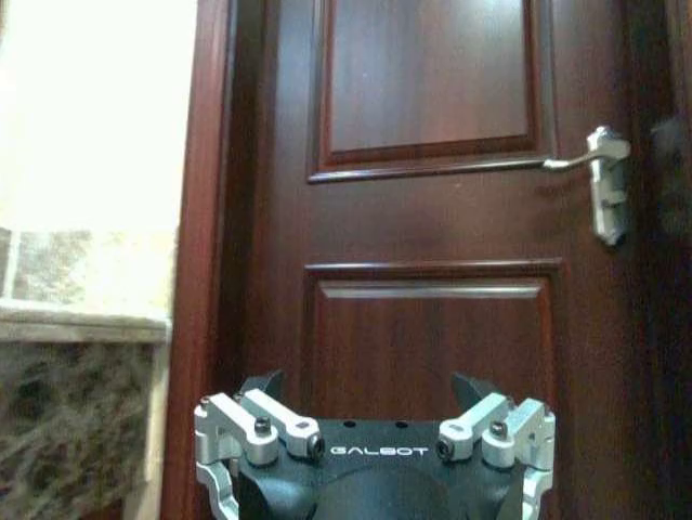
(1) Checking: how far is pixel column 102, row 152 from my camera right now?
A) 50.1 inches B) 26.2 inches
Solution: B
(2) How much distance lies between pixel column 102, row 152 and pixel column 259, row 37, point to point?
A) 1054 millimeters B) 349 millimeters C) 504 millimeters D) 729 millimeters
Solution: B
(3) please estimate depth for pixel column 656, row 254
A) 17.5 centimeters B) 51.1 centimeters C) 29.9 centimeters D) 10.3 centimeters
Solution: B
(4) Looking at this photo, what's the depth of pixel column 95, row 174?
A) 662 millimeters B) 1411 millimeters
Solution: A
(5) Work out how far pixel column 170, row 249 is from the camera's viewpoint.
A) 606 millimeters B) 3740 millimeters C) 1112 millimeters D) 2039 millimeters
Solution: A
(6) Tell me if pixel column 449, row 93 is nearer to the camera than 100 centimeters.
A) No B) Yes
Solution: B
